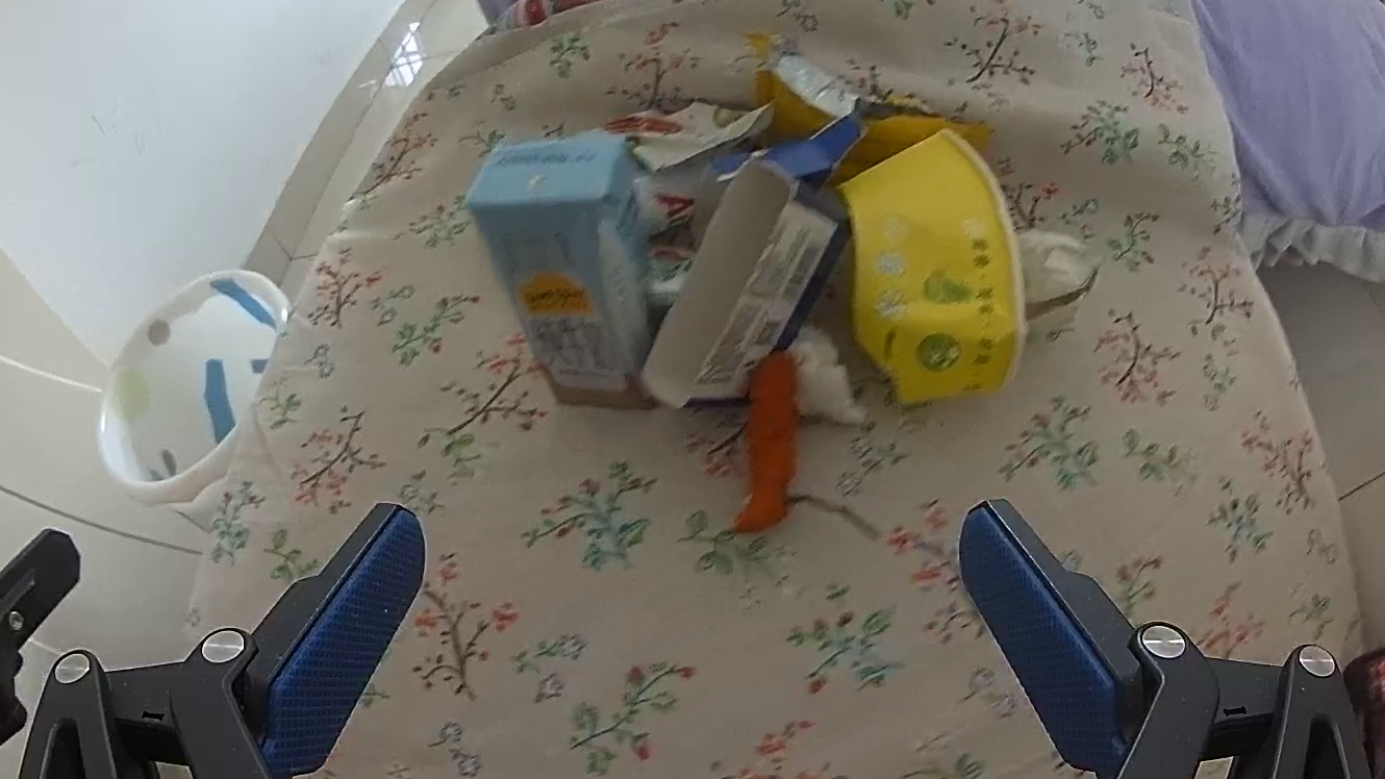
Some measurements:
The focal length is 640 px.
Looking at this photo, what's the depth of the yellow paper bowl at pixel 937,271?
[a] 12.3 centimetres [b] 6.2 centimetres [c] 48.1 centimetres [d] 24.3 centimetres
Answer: d
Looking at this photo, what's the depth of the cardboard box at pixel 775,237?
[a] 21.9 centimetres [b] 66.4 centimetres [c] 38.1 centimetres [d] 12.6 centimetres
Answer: a
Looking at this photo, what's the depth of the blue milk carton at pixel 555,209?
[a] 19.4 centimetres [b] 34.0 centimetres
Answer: a
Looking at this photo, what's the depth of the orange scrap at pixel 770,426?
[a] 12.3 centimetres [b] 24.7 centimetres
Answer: b
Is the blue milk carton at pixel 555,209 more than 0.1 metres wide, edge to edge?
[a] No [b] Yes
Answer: a
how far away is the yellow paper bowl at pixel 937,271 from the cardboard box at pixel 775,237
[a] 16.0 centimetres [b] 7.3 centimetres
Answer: b
